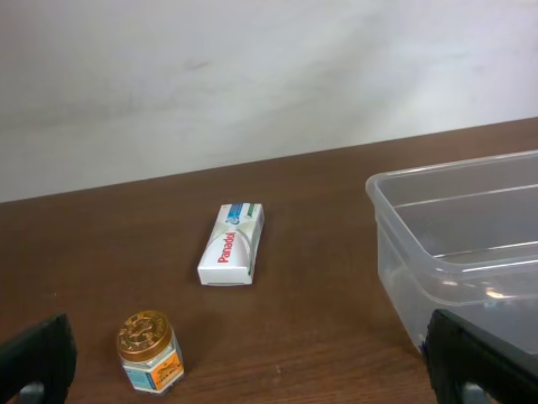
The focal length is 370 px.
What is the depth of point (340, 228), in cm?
42.5
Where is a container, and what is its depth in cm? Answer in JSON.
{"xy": [494, 222], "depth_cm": 34.0}
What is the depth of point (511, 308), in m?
0.226
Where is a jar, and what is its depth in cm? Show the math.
Pixel: (148, 349)
Edges: (122, 362), (176, 344)
Size in pixels = sqrt((176 - 122)**2 + (362 - 344)**2) = 57 px
True size ~ 3.8 cm
Distance = focal length * true size / size in pixels = 370 * 3.8 / 57 = 24.7 cm
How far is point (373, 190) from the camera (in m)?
0.293
